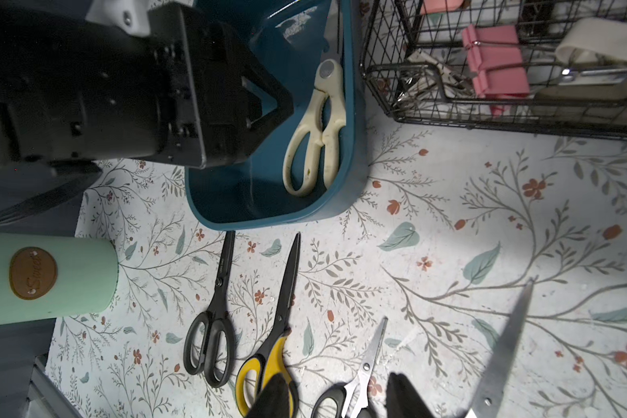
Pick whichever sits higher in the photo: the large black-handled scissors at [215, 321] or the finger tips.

The large black-handled scissors at [215, 321].

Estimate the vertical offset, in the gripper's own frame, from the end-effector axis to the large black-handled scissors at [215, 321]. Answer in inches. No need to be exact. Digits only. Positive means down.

5

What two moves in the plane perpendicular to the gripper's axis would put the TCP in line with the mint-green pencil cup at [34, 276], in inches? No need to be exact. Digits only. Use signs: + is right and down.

[-14, 4]

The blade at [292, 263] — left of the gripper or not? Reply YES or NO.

YES.

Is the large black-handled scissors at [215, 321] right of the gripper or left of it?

left

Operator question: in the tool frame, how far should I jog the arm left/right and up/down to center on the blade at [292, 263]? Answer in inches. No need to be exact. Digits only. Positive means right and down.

[-2, 2]

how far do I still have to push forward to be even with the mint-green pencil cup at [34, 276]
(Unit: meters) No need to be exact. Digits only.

0.19

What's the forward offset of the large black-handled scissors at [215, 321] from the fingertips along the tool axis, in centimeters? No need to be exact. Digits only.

15

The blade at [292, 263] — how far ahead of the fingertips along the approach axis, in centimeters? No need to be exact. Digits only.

16

